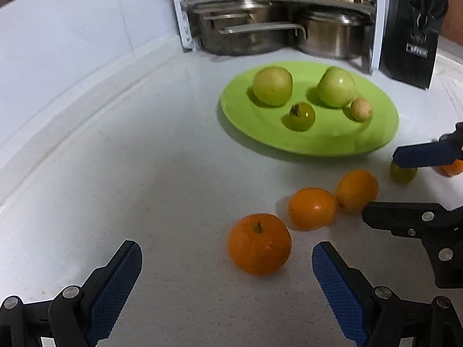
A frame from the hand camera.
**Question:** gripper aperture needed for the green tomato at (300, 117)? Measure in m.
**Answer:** about 0.027 m

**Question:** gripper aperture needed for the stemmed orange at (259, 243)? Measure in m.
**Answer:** about 0.040 m

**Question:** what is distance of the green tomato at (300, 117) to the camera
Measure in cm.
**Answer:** about 22.5 cm

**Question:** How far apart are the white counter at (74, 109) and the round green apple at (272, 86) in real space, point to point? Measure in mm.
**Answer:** about 299 mm

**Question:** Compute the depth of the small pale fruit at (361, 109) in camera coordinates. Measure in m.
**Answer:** about 0.227 m

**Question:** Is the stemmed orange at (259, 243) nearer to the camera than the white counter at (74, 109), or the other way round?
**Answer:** the stemmed orange

